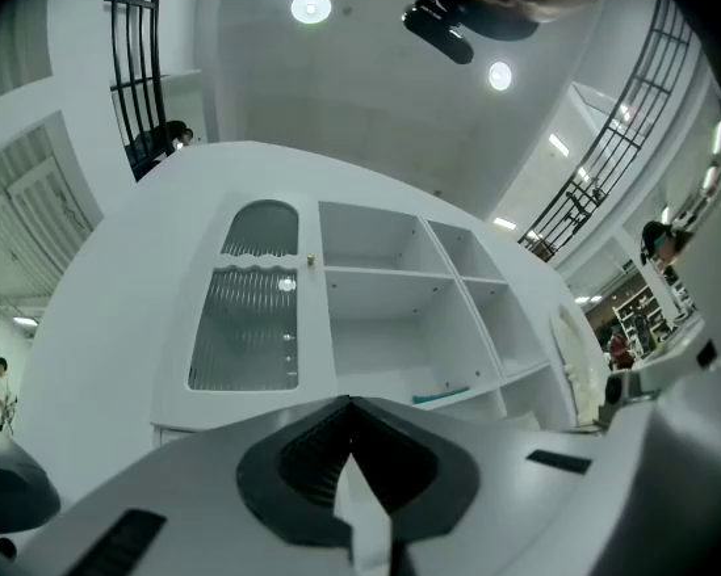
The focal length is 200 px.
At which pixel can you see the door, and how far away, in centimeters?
(244, 322), 31.8 centimeters

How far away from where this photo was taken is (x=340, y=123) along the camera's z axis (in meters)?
3.504

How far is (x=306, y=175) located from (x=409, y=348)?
137.1cm

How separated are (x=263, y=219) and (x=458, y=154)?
5460 millimetres

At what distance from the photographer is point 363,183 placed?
147.2 centimetres

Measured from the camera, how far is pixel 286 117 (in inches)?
125.68

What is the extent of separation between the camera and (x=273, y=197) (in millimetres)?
553

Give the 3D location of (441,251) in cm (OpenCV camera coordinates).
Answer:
(27.2, -12.4, 63.6)

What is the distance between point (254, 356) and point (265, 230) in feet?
1.064

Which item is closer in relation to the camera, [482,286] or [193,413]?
[193,413]

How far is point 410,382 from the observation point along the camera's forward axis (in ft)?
1.888

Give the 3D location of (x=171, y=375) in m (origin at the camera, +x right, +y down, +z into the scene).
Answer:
(-0.294, 0.135, 0.216)

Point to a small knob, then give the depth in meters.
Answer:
(311,259), 0.415 meters

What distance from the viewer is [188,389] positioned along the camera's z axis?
0.711 feet

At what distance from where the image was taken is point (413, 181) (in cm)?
469.7

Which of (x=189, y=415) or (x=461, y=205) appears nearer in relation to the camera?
(x=189, y=415)

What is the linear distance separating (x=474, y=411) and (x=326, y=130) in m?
4.944

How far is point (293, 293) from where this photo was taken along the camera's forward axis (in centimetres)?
37.8

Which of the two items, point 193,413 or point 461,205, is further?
point 461,205
